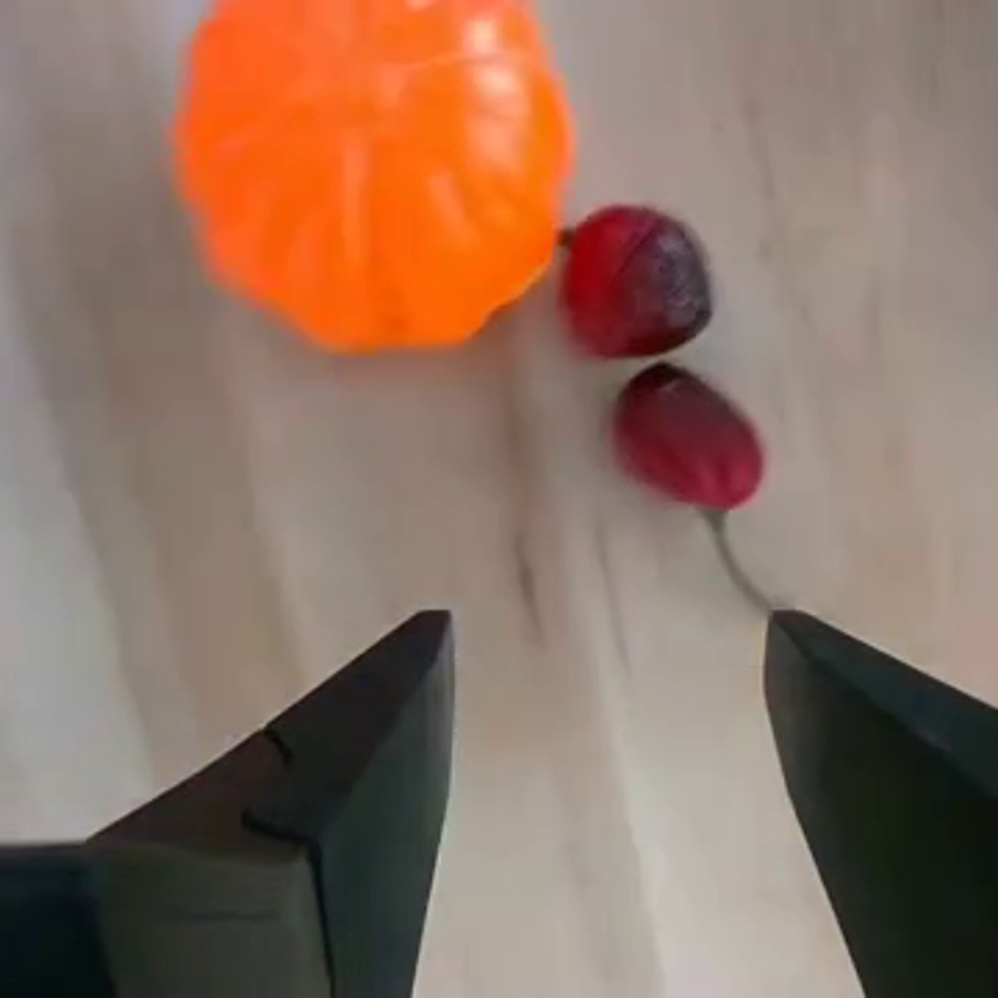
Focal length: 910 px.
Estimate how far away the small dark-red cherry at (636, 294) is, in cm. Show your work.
True size ≈ 2.1 cm
Edge pixels: (636, 206), (636, 356)
Size in the image = 356 - 206 = 150 px
Distance = focal length × true size / size in the image = 910 × 2.1 / 150 = 12.7 cm
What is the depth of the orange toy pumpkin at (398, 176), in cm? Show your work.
True size ≈ 4.7 cm
Edge pixels: (181, 176), (566, 176)
Size in the image = 566 - 181 = 385 px
Distance = focal length × true size / size in the image = 910 × 4.7 / 385 = 11.1 cm
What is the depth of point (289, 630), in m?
0.138
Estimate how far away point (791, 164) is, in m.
0.145
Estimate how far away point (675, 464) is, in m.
0.133
